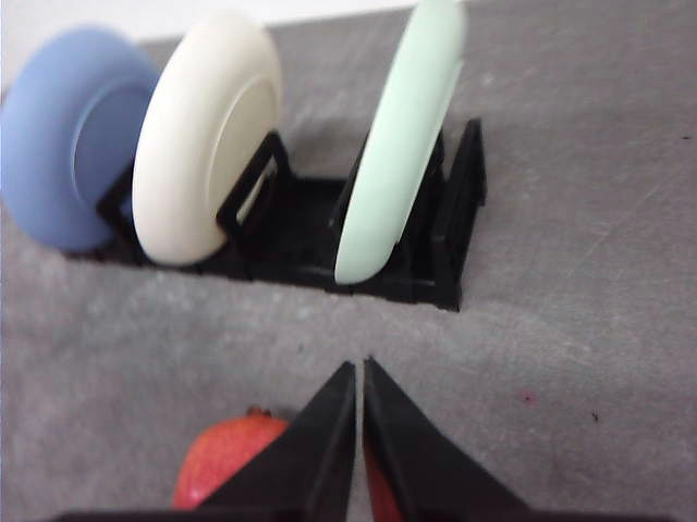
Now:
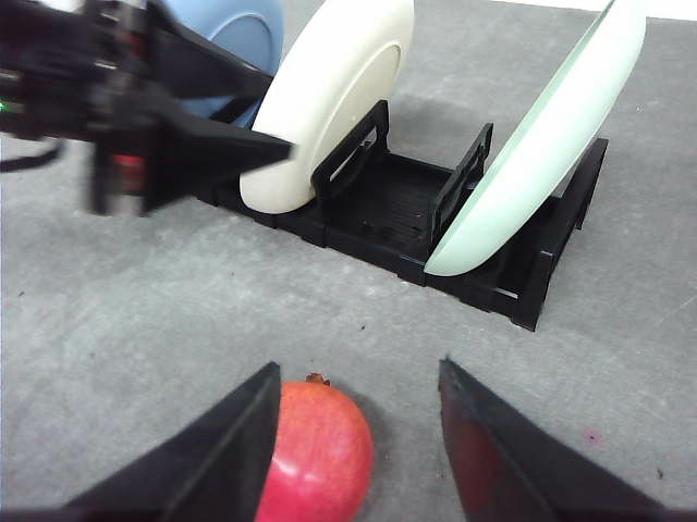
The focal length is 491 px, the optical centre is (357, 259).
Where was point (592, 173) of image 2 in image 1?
[469, 153]
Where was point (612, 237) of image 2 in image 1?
[515, 205]
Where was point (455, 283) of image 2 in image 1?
[376, 285]
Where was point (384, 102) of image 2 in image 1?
[273, 134]
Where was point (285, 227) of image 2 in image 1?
[211, 272]
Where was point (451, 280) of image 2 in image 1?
[370, 283]
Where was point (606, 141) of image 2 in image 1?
[478, 121]
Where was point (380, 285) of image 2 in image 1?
[311, 304]
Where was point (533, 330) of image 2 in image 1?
[457, 310]
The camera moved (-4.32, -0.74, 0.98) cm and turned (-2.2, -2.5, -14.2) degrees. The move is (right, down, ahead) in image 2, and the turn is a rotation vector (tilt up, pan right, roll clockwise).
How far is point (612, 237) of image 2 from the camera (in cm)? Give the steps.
Match in image 1: (515, 205)
Lens distortion: small
Corrected for the turn = (515, 205) rotated by (2.2, 2.5, 14.2) degrees = (550, 229)
Parallax in x = 550 - 612 = -62 px
Pixels from centre = 550 - 357 = 193 px
Depth = (focal length * move right - pixels from centre * move ahead) / parallax = (491 * (-4.32) - 193 * 0.98) / (-62) = (-2121.12 - 189.14) / (-62) = -2310.26 / (-62) = 37.3 cm
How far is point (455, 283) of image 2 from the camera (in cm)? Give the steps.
Match in image 1: (376, 285)
Lens distortion: small
Corrected for the turn = (376, 285) rotated by (2.2, 2.5, 14.2) degrees = (393, 273)
Parallax in x = 393 - 455 = -62 px
Pixels from centre = 393 - 357 = 36 px
Depth = (focal length * move right - pixels from centre * move ahead) / parallax = (491 * (-4.32) - 36 * 0.98) / (-62) = (-2121.12 - 35.28) / (-62) = -2156.4 / (-62) = 34.8 cm
